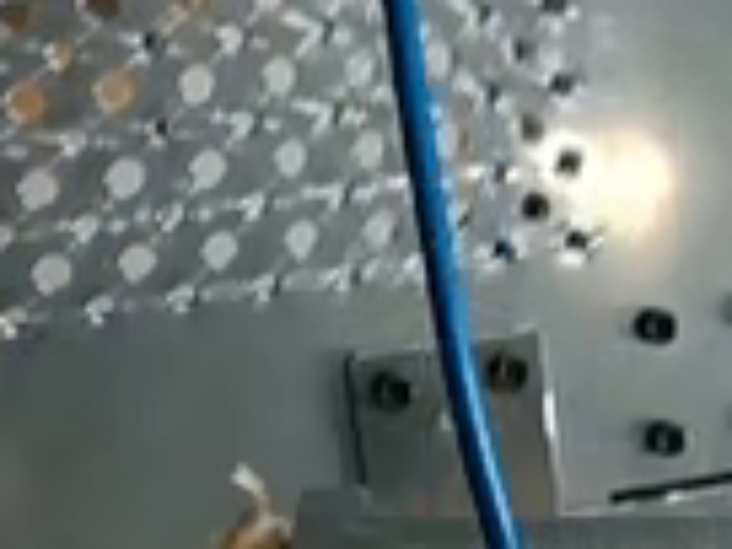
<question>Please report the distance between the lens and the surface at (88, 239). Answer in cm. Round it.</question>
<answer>Around 40 centimetres.</answer>
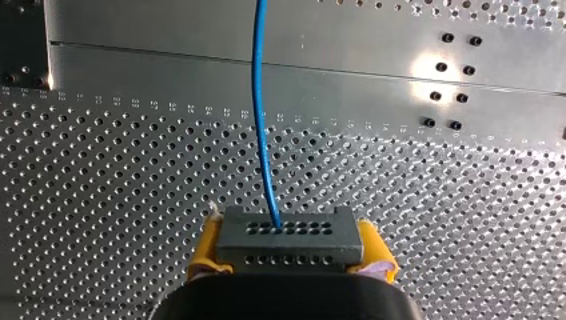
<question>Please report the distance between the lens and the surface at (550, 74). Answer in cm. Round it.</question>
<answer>Around 44 centimetres.</answer>
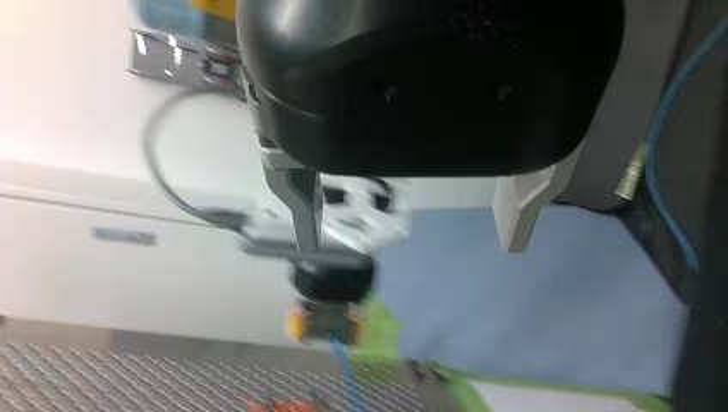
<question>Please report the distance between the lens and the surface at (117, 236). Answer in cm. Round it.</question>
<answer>Around 105 centimetres.</answer>
